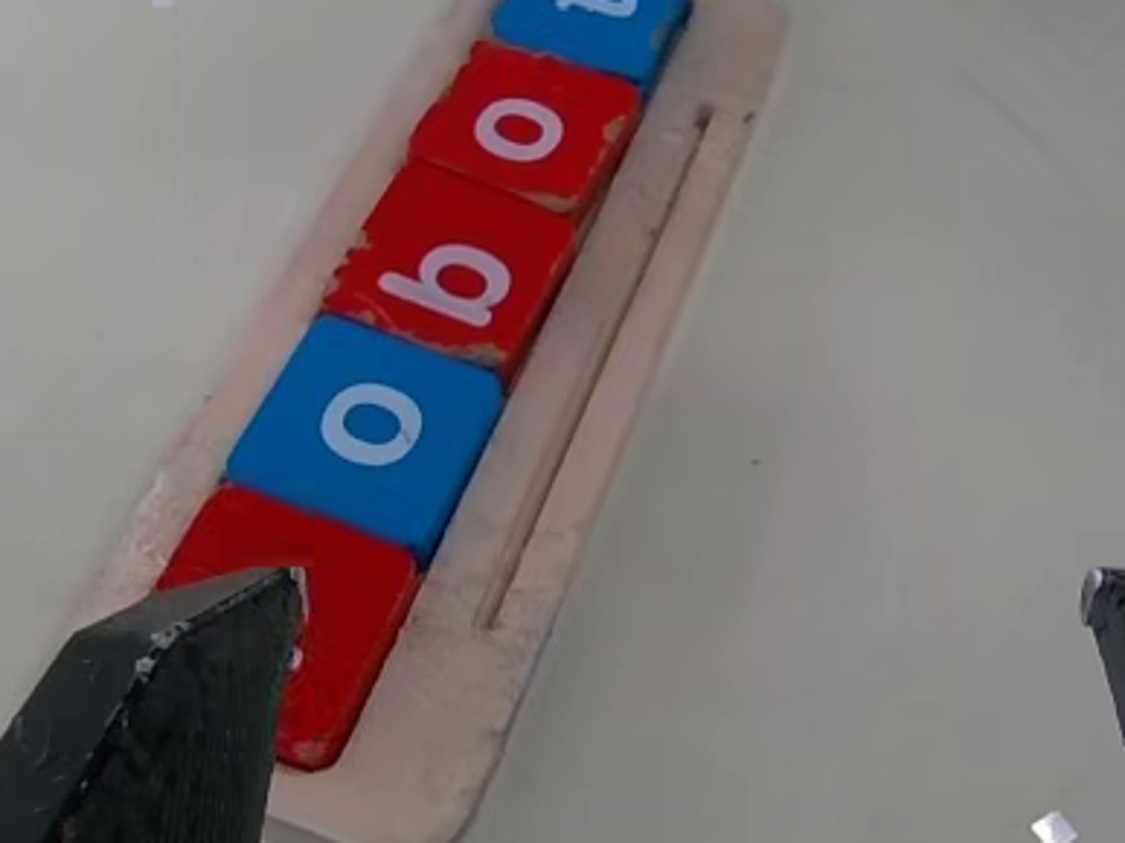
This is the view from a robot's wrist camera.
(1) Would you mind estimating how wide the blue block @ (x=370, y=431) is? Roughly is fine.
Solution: The breadth of the blue block @ (x=370, y=431) is about 0.03m.
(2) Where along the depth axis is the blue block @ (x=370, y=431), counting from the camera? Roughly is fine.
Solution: The distance between the lens and the blue block @ (x=370, y=431) is 0.16m.
